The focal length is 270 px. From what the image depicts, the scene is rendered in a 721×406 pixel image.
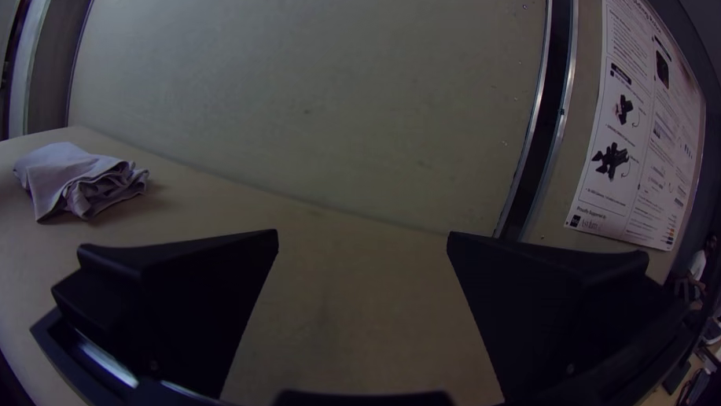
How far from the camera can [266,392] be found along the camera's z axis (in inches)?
6.42

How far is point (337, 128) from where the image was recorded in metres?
0.535

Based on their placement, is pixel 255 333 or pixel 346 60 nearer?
pixel 255 333

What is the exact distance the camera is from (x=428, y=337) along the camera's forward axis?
27.2 cm

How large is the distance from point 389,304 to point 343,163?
32.2 centimetres

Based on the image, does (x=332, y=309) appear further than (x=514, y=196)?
No

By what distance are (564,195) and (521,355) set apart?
2.312 feet

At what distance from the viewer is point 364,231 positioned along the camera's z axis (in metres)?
0.502

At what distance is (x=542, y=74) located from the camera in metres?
0.478

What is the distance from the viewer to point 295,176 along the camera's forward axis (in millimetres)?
565

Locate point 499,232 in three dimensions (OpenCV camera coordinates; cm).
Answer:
(33.6, 8.0, 59.5)

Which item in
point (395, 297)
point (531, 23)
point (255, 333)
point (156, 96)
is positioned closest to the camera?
point (255, 333)

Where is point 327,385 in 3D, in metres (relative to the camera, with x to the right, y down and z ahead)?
(-0.027, 0.154, 0.187)

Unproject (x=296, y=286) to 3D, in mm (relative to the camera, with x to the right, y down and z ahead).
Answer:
(-75, 100, 304)

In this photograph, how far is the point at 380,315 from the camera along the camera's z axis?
0.295 metres

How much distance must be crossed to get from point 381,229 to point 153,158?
0.551m

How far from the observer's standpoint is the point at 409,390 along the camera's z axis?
198 mm

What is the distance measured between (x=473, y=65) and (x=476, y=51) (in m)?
0.035

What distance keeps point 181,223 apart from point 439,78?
54.3 cm

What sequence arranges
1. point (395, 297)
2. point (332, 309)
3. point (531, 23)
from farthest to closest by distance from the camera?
1. point (531, 23)
2. point (395, 297)
3. point (332, 309)

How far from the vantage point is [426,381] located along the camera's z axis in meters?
0.210

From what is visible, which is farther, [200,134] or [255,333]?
[200,134]

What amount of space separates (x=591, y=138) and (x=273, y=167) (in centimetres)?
81.0
